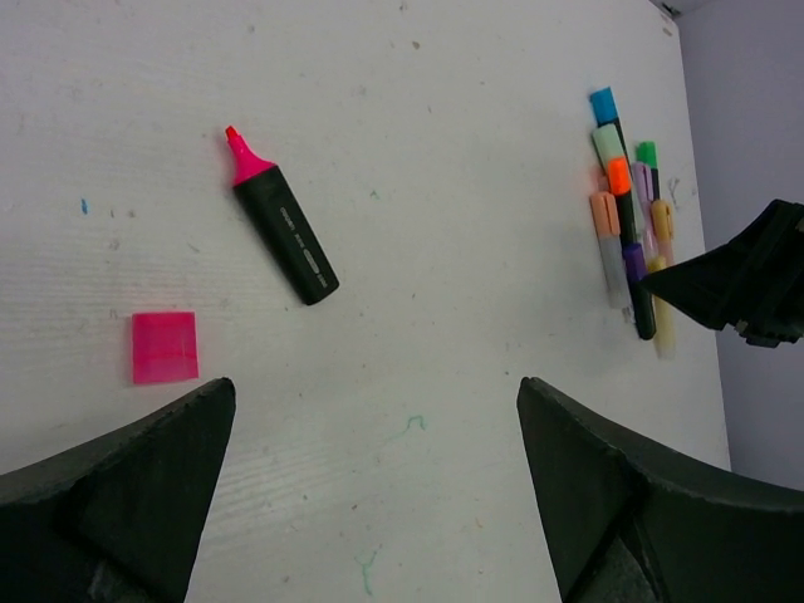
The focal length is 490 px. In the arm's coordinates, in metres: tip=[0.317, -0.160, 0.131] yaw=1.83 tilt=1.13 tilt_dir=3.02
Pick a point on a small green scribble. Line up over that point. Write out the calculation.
Small green scribble: at (364, 565)
Spot straight below the gripper: (236, 383)
Error right in the picture ≈ 0.080 m
Error up in the picture ≈ -0.103 m
Picture right, in the arm's axes = (cos(yaw), sin(yaw)) = (cos(1.83), sin(1.83)) = (-0.256, 0.967)
Picture up, in the arm's axes = (-sin(yaw), cos(yaw)) = (-0.967, -0.256)
Move = error right × picture right + error up × picture up = 0.080 × (-0.256, 0.967) + (-0.103) × (-0.967, -0.256) = (0.079, 0.104) m
Goal = tip + move = (0.317, -0.160) + (0.079, 0.104) = (0.396, -0.056) m
Distance to move = √(0.079² + 0.104²) = 0.131 m
Lined up before the move (within 0.02 m)? 0.131 ≥ 0.02, so no
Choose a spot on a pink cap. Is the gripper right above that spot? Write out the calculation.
Pink cap: at (163, 336)
Spot straight below the gripper: (236, 383)
Error right in the picture ≈ -0.039 m
Error up in the picture ≈ 0.021 m
Picture right, in the arm's axes = (cos(yaw), sin(yaw)) = (cos(1.83), sin(1.83)) = (-0.256, 0.967)
Picture up, in the arm's axes = (-sin(yaw), cos(yaw)) = (-0.967, -0.256)
Move = error right × picture right + error up × picture up = -0.039 × (-0.256, 0.967) + 0.021 × (-0.967, -0.256) = (-0.010, -0.043) m
Goal = tip + move = (0.317, -0.160) + (-0.010, -0.043) = (0.307, -0.203) m
Distance to move = √((-0.010)² + (-0.043)²) = 0.044 m
Lined up (within 0.02 m)? 0.044 ≥ 0.02, so no
